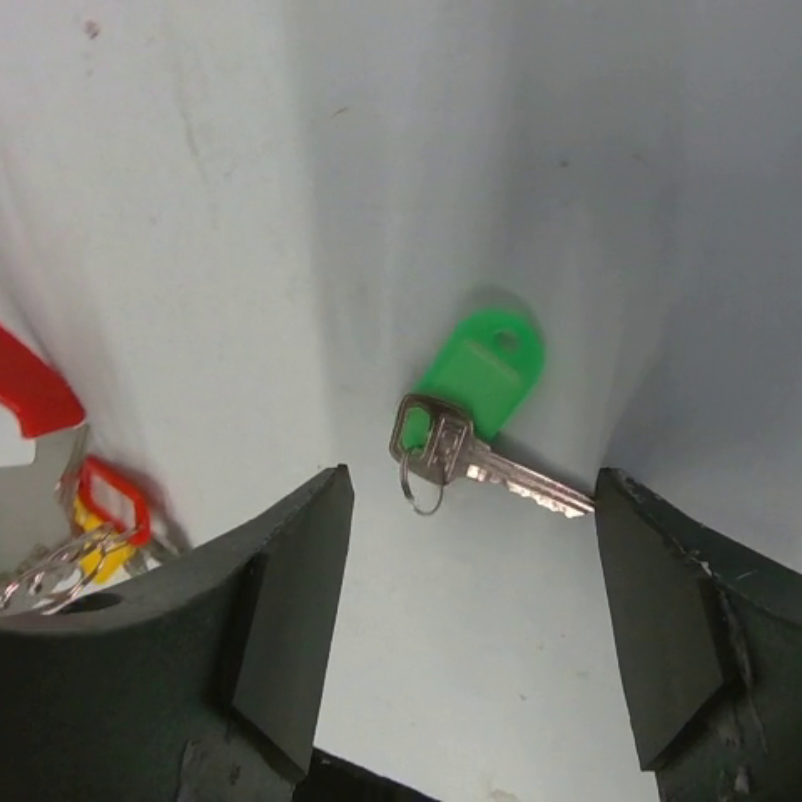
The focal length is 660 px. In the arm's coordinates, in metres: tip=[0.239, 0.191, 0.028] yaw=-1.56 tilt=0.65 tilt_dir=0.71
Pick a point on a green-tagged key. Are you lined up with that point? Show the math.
Green-tagged key: pixel (483, 371)
Spot straight below the gripper: (496, 456)
Gap right in the image ≈ -0.002 m
Gap up in the image ≈ 0.023 m
Image right, in the arm's axes = (cos(yaw), sin(yaw)) = (cos(-1.56), sin(-1.56)) = (0.011, -1.000)
Image up, in the arm's axes = (-sin(yaw), cos(yaw)) = (1.000, 0.011)
Move = gap right × image right + gap up × image up = -0.002 × (0.011, -1.000) + 0.023 × (1.000, 0.011) = (0.023, 0.002) m
New position = tip + move = (0.239, 0.191) + (0.023, 0.002) = (0.262, 0.193) m
Distance to move = √(0.023² + 0.002²) = 0.023 m
Lined up (within 0.02 m)? 0.023 ≥ 0.02, so no
